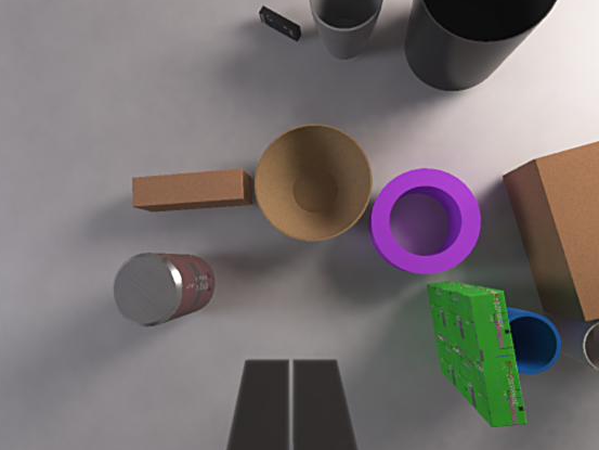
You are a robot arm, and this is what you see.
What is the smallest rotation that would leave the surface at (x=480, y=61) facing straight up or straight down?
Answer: 87 deg
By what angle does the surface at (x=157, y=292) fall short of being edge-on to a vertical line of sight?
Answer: 90 deg
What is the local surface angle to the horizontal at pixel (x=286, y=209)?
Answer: 45 deg
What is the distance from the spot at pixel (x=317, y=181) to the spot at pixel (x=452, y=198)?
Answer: 6 inches
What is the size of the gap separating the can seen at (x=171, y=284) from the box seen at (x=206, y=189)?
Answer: 2 inches
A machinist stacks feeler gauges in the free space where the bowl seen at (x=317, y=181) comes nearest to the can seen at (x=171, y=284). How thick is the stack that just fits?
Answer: 4 inches
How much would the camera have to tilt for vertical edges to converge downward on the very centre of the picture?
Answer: 8 deg
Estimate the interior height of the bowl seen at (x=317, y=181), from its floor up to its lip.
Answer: 2 inches
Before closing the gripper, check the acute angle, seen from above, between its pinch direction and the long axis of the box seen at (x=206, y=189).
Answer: 3 deg
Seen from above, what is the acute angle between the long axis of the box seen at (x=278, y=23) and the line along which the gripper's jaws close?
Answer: 32 deg
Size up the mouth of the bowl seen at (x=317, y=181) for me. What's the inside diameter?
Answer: 5 inches
